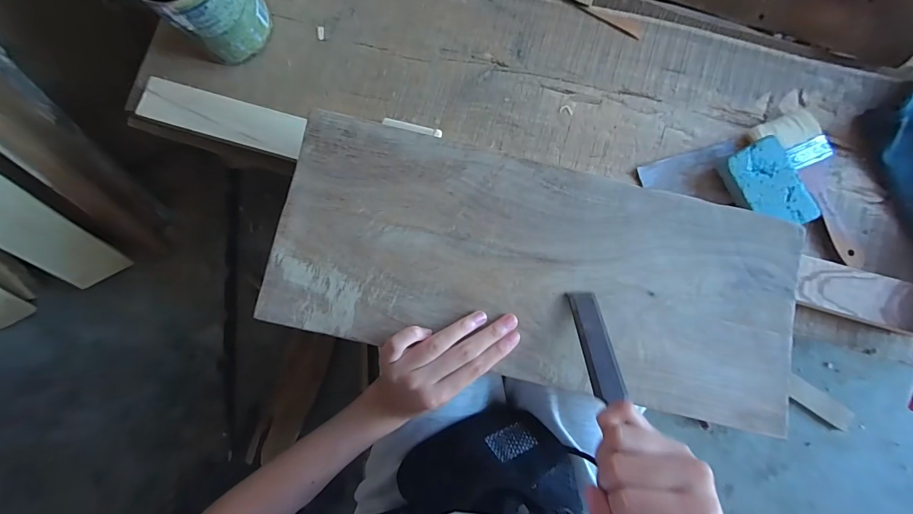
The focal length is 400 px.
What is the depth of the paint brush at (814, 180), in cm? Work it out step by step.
Edges: (756, 125), (862, 267)
True size across the line of sight ≈ 19.8 cm
Size in the image = sqrt((862 - 756)^2 + (267 - 125)^2) = 177 px
Distance from the camera = focal length * true size / size in the image = 400 * 19.8 / 177 = 44.7 cm
